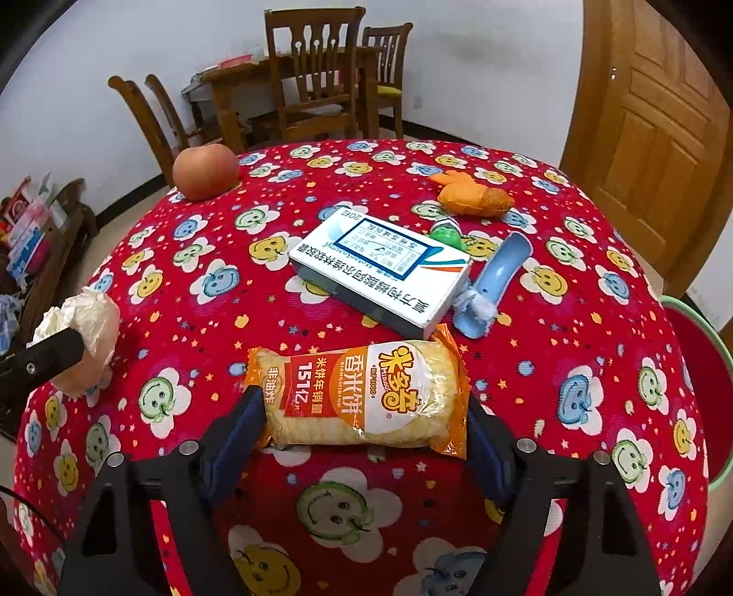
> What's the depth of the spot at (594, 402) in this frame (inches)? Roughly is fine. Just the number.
4
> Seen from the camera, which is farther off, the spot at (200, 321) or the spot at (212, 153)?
spot at (212, 153)
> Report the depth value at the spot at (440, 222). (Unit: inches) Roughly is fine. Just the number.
7
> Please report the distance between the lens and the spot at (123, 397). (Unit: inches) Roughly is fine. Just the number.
5
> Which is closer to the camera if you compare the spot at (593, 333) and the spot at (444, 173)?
spot at (593, 333)
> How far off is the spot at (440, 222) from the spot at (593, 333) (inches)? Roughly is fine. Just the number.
5
